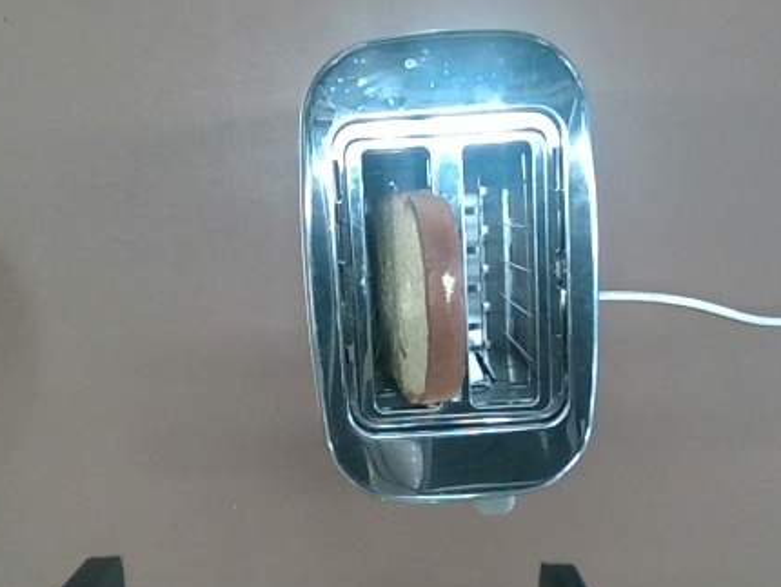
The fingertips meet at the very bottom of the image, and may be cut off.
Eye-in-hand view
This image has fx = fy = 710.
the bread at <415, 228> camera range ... 0.326 metres.
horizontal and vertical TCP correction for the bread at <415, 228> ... 0.026 metres right, 0.084 metres up.
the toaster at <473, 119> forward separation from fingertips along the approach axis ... 0.211 metres.
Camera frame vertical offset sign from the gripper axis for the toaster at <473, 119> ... Up.
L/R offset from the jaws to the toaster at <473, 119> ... 0.057 metres right.
